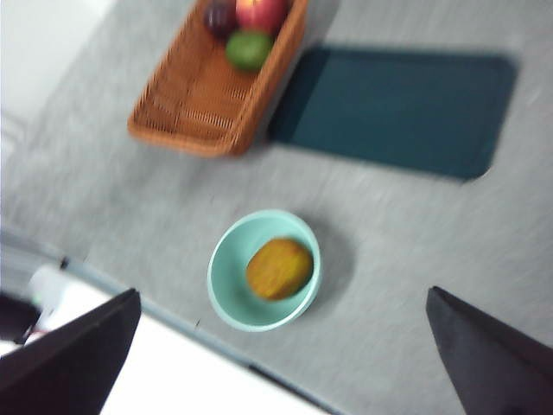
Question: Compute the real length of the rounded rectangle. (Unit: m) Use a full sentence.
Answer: At its longest, the rounded rectangle measures roughly 0.262 meters.

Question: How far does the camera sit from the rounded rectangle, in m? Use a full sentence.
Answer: The camera depth at the rounded rectangle is 0.449 meters.

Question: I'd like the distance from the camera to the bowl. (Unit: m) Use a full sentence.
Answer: The bowl is at a depth of 0.413 meters.

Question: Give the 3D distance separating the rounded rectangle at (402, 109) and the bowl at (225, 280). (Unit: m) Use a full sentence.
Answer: The bowl lies at a distance from the rounded rectangle of about 0.277 meters.

